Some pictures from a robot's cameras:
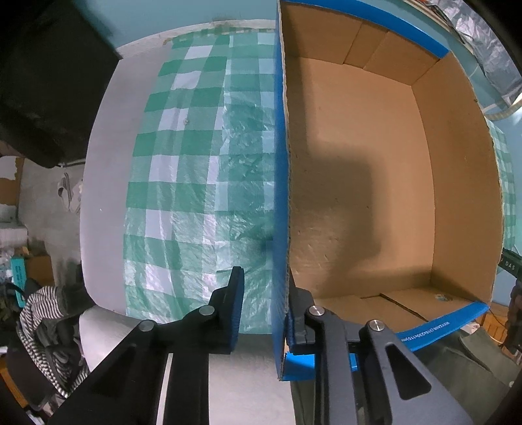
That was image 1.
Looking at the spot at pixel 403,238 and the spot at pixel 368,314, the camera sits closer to the spot at pixel 368,314.
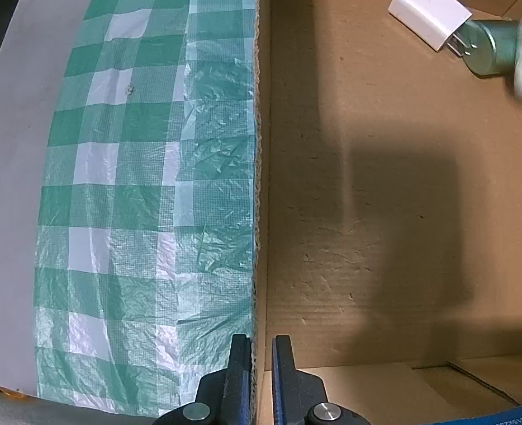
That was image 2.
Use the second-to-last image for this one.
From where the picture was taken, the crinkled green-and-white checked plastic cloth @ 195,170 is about 19.1 cm away.
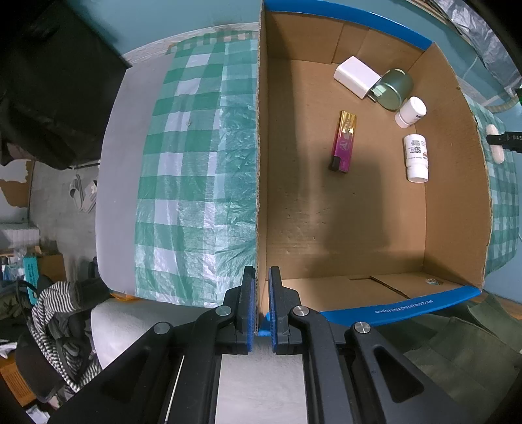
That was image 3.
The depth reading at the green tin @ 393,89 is 16.6 cm.
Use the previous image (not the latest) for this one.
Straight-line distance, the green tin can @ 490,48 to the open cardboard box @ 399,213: 14.8 cm.
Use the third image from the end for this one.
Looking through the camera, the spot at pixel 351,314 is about 14.2 cm away.
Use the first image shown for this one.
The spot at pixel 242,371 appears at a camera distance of 38.7 cm.
